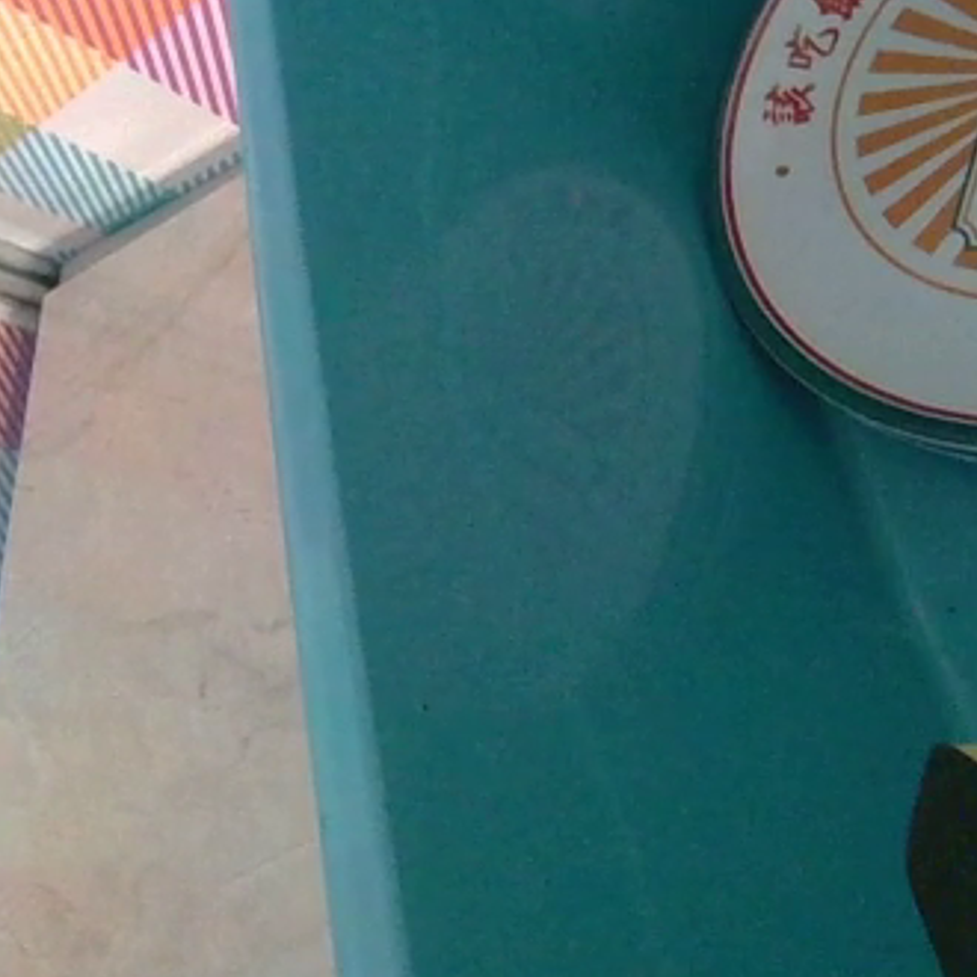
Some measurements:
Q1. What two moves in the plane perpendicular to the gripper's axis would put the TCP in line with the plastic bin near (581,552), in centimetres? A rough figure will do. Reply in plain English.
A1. To center the plastic bin near (581,552) on the tool axis, the gripper moves 4 cm right and 5 cm down.

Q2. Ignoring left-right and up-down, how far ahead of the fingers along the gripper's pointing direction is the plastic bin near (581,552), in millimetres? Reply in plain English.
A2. Along where the gripper points, the separation between its tips and the plastic bin near (581,552) is 107 mm.

